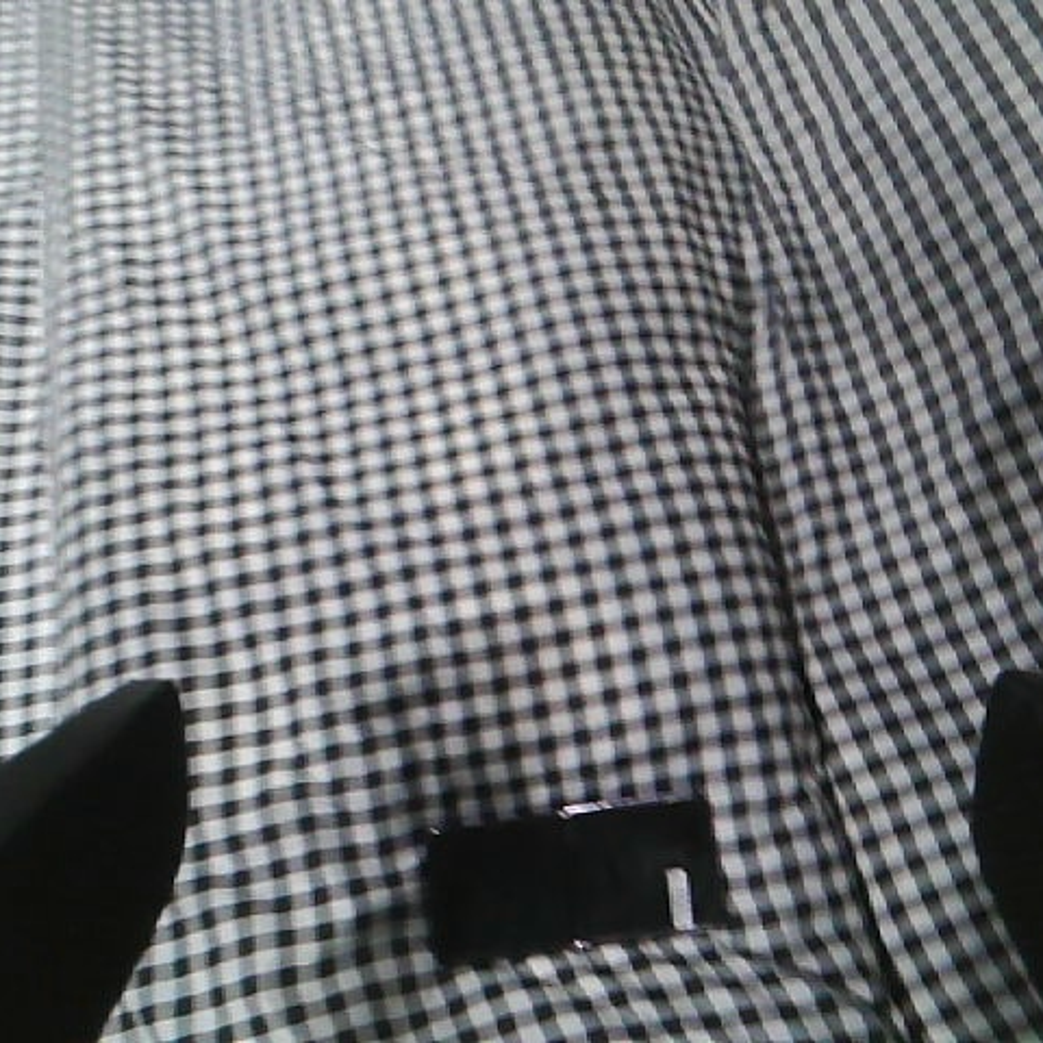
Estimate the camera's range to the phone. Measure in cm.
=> 57.9 cm
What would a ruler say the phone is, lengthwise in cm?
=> 16.1 cm
